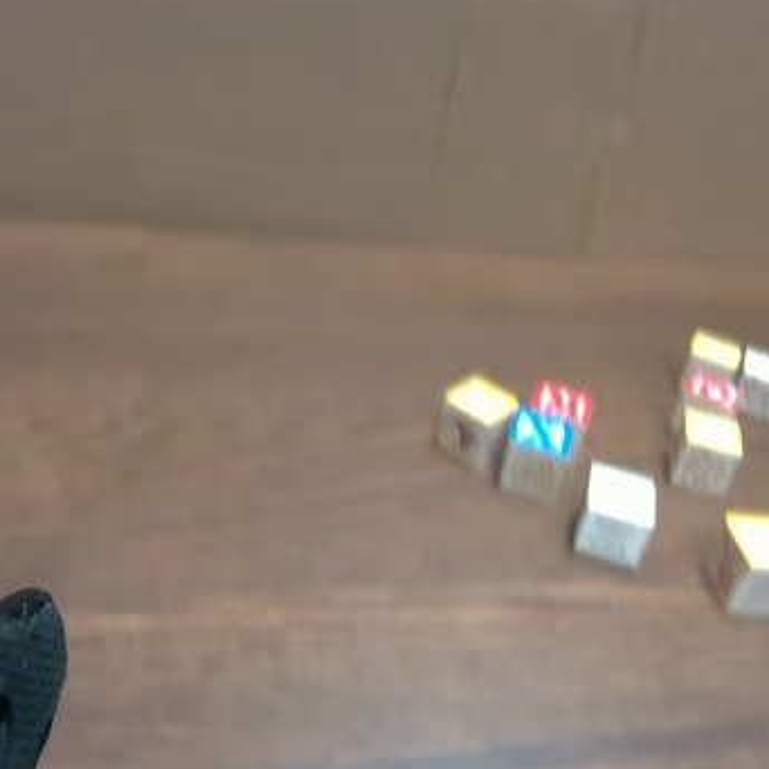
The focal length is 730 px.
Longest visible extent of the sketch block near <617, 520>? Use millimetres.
My estimate is 43 millimetres.
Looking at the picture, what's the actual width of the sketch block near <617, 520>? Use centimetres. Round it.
Best guess: 3 centimetres.
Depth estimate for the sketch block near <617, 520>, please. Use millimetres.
Close to 330 millimetres.
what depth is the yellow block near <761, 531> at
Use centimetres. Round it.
Maybe 33 centimetres.
